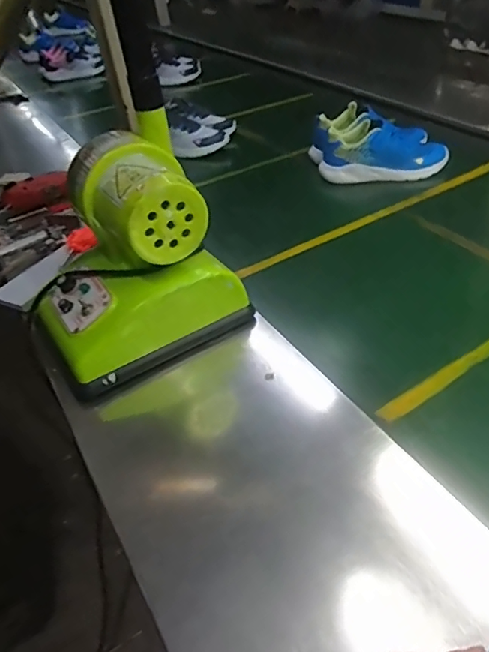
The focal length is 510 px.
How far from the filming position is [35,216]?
958mm

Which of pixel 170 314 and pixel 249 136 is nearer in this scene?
pixel 170 314

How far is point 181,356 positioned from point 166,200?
19.6cm

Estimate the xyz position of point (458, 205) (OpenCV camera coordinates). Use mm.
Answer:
(499, -282, 1142)

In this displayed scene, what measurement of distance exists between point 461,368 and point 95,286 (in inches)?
17.83

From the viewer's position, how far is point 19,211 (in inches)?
38.73

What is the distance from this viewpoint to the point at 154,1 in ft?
7.006

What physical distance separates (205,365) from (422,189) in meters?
0.600

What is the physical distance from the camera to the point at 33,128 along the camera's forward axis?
1.512 m

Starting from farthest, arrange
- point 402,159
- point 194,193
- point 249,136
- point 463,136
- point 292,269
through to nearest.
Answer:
point 249,136 → point 463,136 → point 402,159 → point 292,269 → point 194,193

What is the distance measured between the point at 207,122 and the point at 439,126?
0.550 m

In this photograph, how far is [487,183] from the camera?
1102mm

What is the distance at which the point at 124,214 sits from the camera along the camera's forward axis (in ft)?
1.792

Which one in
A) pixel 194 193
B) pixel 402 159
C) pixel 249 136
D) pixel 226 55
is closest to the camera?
pixel 194 193

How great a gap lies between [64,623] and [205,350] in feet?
2.535

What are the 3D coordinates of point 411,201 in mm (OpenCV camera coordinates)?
(324, -244, 960)

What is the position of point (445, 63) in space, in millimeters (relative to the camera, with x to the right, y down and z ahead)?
(805, -1057, 1948)

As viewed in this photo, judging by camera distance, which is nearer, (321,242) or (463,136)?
(321,242)

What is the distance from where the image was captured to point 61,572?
1183 mm

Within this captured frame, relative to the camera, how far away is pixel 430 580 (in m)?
0.405

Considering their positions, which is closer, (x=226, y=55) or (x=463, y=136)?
(x=463, y=136)

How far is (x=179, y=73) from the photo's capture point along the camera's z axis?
1.621 meters

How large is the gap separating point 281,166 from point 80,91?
1053 mm
